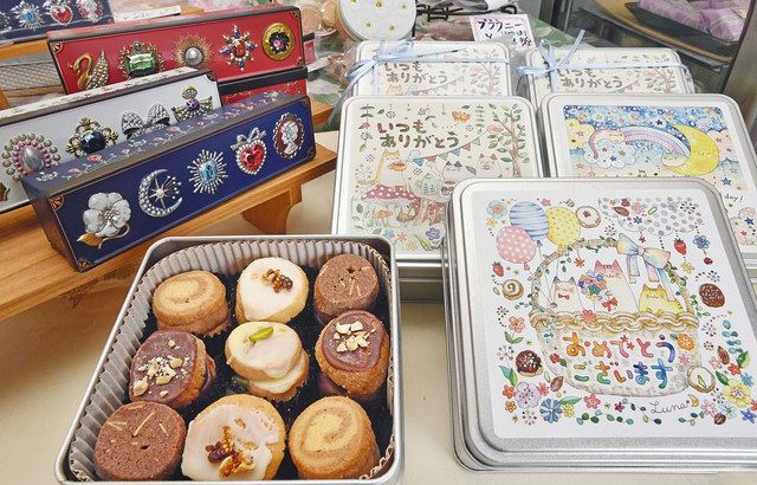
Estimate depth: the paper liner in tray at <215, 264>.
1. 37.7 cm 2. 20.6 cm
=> 1.
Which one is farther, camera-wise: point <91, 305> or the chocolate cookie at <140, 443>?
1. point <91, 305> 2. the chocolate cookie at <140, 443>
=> 1.
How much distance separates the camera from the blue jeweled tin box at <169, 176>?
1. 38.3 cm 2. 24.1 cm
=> 1.
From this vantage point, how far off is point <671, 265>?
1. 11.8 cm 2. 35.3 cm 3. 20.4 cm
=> 2.
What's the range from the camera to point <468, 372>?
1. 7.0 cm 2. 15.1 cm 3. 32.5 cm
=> 3.
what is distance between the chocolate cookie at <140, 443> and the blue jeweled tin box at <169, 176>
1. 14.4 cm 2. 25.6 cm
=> 1.
